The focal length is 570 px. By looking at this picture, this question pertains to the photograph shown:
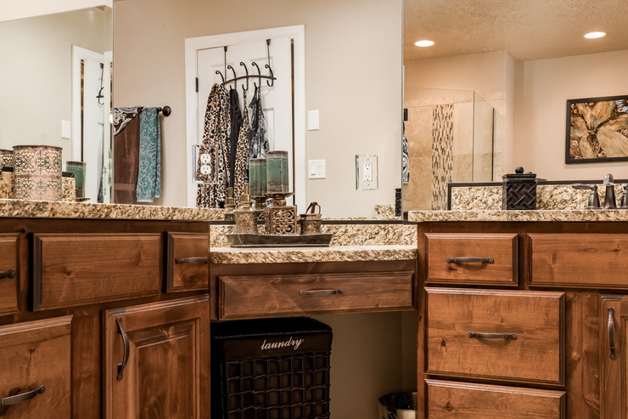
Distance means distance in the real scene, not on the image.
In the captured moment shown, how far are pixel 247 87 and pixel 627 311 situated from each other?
1.57m

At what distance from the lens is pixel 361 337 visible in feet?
7.80

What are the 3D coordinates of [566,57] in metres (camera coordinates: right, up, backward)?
(0.95, 0.57, -2.14)

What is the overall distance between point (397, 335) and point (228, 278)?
39.8 inches

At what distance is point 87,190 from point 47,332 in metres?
0.91

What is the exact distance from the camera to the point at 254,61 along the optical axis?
2.33 meters

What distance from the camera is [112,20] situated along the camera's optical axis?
2.11 meters

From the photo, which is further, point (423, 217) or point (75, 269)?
point (423, 217)

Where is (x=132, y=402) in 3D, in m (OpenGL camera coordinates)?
(-0.44, -0.46, -1.38)

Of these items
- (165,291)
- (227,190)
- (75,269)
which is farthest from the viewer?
(227,190)

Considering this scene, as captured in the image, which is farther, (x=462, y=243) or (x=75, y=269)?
(x=462, y=243)

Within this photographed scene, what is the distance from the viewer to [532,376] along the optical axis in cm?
164

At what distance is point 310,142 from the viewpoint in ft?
7.62

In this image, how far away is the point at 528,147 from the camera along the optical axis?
215 cm

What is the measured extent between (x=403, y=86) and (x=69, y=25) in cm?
124

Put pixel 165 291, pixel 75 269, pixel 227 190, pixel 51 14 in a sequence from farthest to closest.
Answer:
pixel 227 190
pixel 51 14
pixel 165 291
pixel 75 269

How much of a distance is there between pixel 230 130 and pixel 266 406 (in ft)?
3.50

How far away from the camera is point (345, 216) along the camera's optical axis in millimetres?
2325

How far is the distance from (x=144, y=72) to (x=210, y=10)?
376mm

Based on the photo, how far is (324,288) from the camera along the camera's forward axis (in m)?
1.75

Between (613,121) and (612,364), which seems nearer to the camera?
(612,364)

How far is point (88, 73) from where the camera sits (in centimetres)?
199

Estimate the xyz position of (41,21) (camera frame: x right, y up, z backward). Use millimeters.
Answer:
(-839, 576, -1825)
